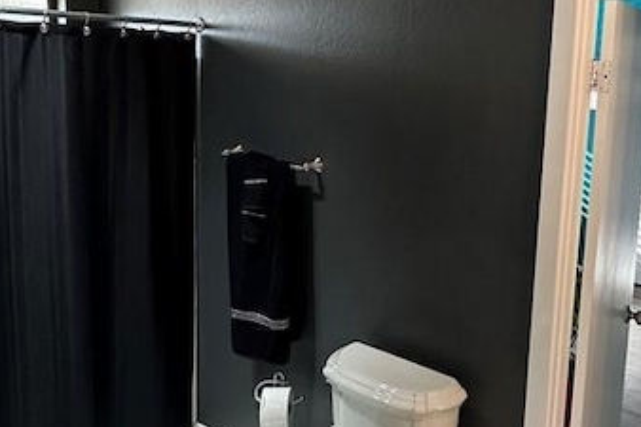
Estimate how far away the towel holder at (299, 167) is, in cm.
223.4
